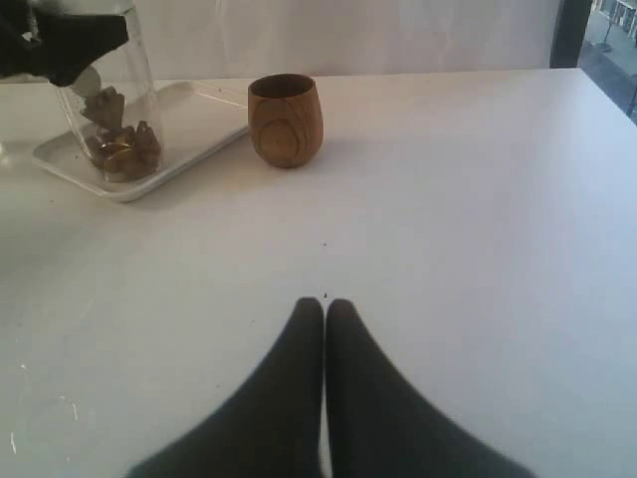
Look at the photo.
**Find the true width of the wooden cup at (286,119). Answer in centimetres. Format: JSON**
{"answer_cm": 7.1}

